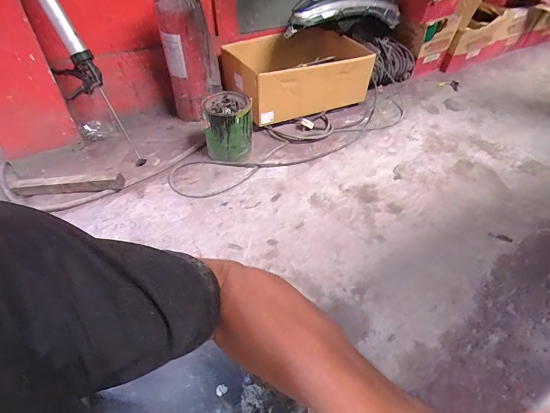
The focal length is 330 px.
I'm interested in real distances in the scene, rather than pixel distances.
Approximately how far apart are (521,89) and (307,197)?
1260 mm

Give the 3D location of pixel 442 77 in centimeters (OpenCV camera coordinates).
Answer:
(81.1, -62.1, 161.7)

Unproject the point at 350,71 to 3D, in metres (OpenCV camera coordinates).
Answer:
(0.285, -0.508, 1.264)

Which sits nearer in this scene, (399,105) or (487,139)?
(487,139)

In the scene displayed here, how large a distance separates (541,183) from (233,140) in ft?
3.36

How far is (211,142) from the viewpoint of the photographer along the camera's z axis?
1105 mm

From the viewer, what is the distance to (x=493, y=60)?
5.773 feet

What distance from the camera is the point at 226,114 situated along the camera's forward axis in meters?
1.05

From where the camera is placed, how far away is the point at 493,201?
1.06m

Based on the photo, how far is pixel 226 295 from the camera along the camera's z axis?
0.29 meters

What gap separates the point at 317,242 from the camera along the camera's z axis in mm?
946

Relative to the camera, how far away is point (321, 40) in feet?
4.56

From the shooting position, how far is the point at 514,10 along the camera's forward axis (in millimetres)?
1581

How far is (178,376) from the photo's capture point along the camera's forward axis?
1.131 feet

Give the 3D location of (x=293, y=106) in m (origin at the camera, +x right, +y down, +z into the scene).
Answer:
(0.074, -0.394, 1.324)

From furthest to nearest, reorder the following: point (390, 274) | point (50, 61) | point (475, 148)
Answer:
point (475, 148) → point (50, 61) → point (390, 274)

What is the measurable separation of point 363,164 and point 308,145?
217 millimetres

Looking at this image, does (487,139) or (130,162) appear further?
(487,139)

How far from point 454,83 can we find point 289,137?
2.967 ft

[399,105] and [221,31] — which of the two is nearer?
[221,31]

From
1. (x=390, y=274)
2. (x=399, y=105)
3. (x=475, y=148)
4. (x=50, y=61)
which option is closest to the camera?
(x=390, y=274)

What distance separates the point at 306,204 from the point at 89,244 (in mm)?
856

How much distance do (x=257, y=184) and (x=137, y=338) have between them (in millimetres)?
886
